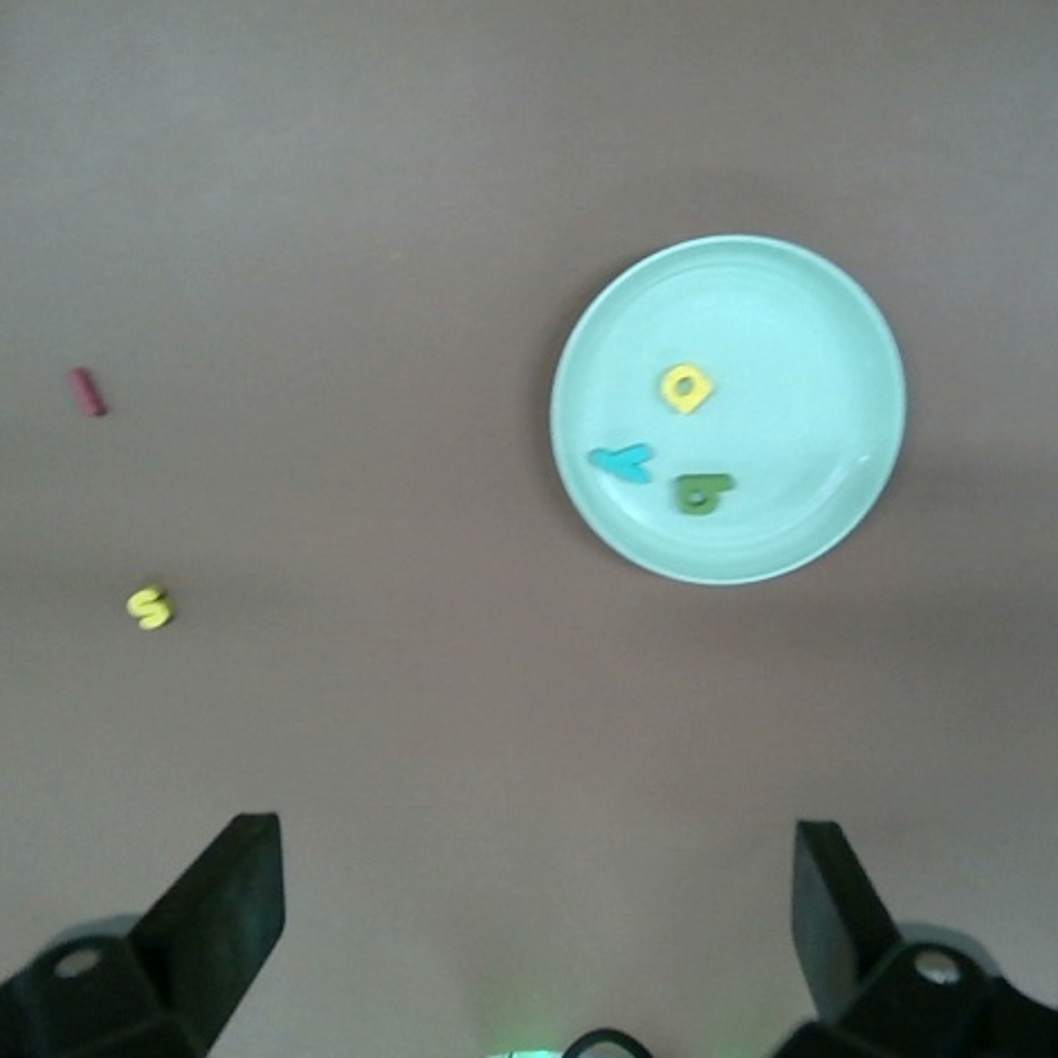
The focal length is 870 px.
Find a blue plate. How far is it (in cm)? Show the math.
Position in the image: (728, 394)
Endpoints: (551, 409), (904, 409)
Size in pixels = 904 - 551 = 353 px
True size ≈ 19.8 cm
Distance from the camera = focal length * true size / size in pixels = 870 * 19.8 / 353 = 48.8 cm
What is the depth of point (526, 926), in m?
0.619
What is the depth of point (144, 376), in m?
0.509
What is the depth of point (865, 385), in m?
0.496
